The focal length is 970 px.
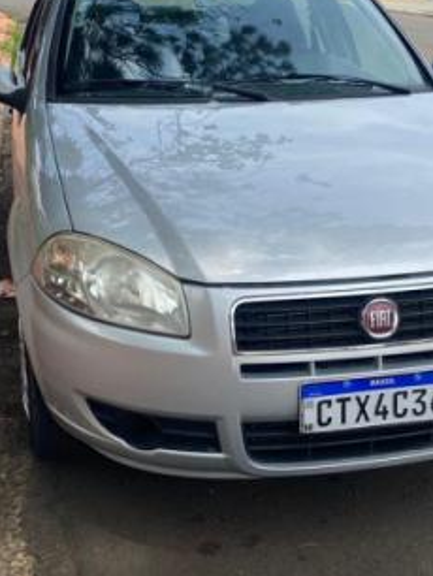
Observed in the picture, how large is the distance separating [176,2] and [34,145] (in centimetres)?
117

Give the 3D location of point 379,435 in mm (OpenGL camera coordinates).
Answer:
(444, -402, -2646)

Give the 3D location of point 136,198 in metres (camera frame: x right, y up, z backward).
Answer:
(-0.23, 0.26, -2.81)

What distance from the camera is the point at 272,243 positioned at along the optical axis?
8.51 ft

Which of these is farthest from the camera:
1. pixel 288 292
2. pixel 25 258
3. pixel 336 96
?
pixel 336 96

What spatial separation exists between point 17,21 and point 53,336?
1741cm

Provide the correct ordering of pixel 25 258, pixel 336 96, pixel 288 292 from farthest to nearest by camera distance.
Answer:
1. pixel 336 96
2. pixel 25 258
3. pixel 288 292

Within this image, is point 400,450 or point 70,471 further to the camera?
point 70,471

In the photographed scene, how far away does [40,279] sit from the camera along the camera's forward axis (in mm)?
2785

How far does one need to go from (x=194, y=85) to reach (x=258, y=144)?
2.18 ft

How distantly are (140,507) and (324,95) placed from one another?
1.71 m

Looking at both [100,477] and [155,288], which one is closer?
[155,288]

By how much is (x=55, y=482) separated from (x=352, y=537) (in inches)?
38.3

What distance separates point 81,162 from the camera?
3.06 m

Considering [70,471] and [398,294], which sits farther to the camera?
[70,471]

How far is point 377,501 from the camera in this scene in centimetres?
306

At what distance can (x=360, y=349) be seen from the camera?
2521 millimetres

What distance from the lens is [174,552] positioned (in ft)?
9.28

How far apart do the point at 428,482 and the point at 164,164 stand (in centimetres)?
133

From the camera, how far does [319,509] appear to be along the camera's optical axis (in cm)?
302

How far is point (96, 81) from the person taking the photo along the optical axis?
3716 mm

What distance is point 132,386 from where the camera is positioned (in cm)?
257

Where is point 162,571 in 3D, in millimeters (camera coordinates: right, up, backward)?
(-149, -791, -2745)
